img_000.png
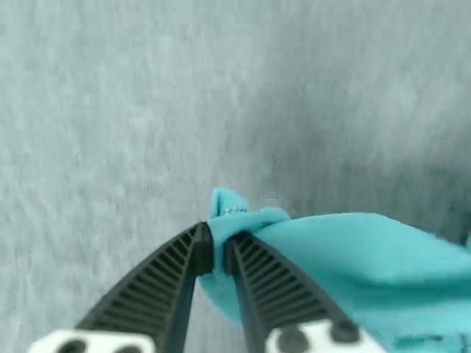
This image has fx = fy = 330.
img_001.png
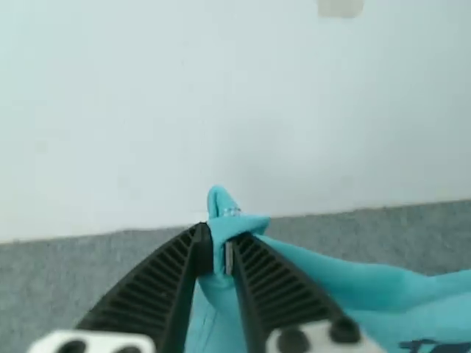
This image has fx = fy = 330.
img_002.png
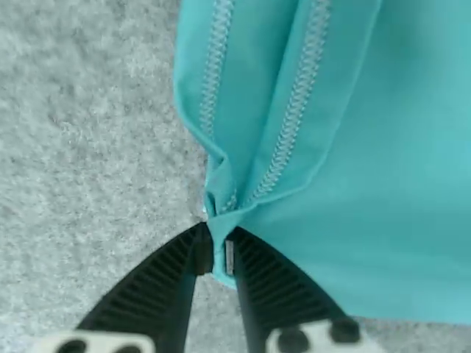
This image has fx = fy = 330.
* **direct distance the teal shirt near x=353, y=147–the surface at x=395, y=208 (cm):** 3.9
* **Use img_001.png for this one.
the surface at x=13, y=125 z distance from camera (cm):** 41.8
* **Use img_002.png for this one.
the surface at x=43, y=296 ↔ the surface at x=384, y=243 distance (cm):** 19.1
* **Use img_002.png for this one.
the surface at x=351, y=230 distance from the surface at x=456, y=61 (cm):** 8.3
